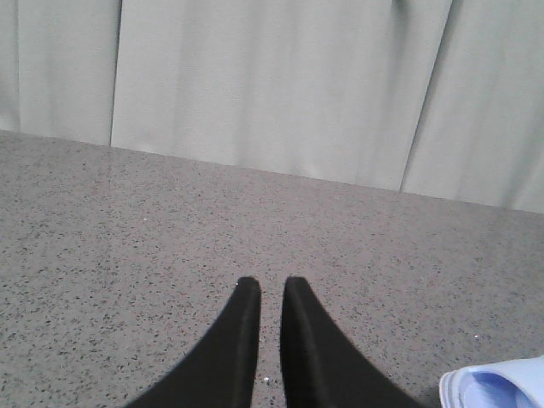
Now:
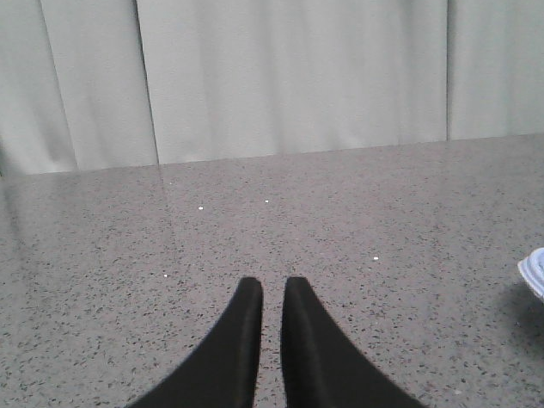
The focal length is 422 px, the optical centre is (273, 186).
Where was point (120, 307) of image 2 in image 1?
[35, 335]
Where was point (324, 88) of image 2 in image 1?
[298, 112]
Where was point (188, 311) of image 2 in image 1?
[108, 356]
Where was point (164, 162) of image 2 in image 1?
[117, 145]
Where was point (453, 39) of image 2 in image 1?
[430, 99]
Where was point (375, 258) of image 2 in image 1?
hidden
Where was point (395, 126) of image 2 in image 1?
[356, 165]
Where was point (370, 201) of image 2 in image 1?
[317, 251]
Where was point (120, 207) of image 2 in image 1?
[58, 194]
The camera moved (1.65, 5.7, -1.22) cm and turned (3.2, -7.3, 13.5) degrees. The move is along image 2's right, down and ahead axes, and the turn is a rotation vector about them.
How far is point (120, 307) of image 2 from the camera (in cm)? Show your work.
In image 1: (35, 335)
Lens distortion: small
Without the rotation = (35, 335) rotated by (-3.2, 7.3, -13.5) degrees = (138, 397)
Shift in y = 397 − 307 = 90 px
Pixels from centre = 397 − 186 = 211 px
Depth = (focal length × move down − pixels from centre × move ahead) ÷ shift = (422 × 5.7 − 211 × (-1.22)) ÷ 90 = (2405.4 − (-257.42)) ÷ 90 = 2662.82 ÷ 90 = 29.6 cm
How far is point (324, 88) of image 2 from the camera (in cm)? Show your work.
In image 1: (298, 112)
Lens distortion: small
Without the rotation = (298, 112) rotated by (-3.2, 7.3, -13.5) degrees = (336, 125)
Shift in y = 125 − 88 = 37 px
Pixels from centre = 125 − 186 = -61 px
Depth = (focal length × move down − pixels from centre × move ahead) ÷ shift = (422 × 5.7 − (-61) × (-1.22)) ÷ 37 = (2405.4 − 74.42) ÷ 37 = 2330.98 ÷ 37 = 63.0 cm
